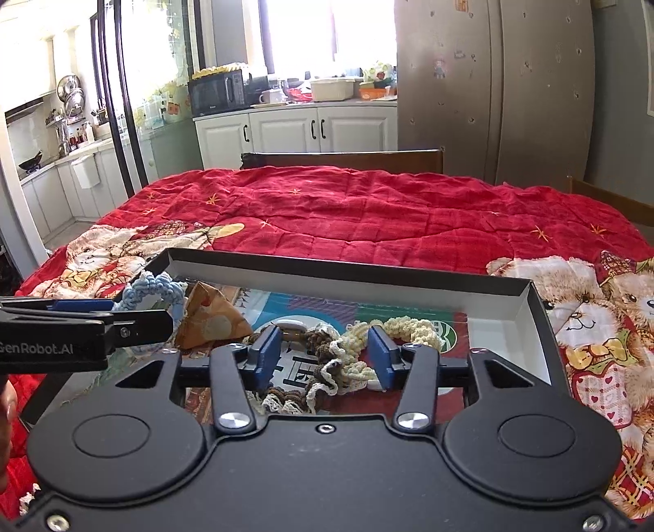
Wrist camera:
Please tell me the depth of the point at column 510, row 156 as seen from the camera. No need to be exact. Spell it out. Three feet.
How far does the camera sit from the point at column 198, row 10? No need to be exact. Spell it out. Five feet.
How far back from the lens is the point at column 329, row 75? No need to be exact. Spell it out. Six feet.
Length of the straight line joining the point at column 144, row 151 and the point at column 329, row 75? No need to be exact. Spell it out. Four feet.
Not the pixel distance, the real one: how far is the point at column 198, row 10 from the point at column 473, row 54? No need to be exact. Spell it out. Seven feet.
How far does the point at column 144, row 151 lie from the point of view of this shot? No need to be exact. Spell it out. Five feet.
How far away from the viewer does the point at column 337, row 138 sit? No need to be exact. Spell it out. Five feet.
